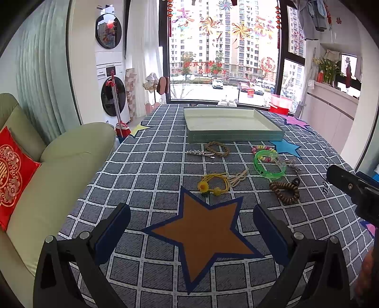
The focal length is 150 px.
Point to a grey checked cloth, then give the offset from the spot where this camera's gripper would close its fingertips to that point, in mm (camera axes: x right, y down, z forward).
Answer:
(154,170), offset (-73, -17, 152)

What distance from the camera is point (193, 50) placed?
1.765 meters

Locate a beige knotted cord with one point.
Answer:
(239, 178)

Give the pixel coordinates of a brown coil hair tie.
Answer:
[285, 190]

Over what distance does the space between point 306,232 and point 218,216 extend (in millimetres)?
154

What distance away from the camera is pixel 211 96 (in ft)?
7.308

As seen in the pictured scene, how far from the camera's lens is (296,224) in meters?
0.174

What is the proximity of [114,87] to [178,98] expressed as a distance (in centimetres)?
130.2

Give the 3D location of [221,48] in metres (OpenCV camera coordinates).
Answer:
(0.461, -1.721, 1.688)

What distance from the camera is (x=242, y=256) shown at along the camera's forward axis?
15.0 cm

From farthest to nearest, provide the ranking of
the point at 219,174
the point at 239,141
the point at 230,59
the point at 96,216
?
the point at 230,59 → the point at 239,141 → the point at 219,174 → the point at 96,216

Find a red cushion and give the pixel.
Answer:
(11, 175)

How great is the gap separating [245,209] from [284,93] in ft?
8.363

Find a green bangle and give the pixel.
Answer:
[269, 163]

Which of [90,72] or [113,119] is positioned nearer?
[90,72]

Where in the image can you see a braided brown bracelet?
(218, 148)

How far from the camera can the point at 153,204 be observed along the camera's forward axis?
218mm

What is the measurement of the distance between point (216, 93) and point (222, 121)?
1977mm

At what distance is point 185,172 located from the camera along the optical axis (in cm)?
28.1

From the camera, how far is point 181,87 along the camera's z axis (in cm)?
218.9

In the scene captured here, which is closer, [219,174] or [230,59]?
[219,174]

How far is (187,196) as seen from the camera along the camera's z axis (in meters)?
0.235

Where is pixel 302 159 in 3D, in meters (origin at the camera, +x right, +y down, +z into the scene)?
(0.302, -0.006, 0.312)
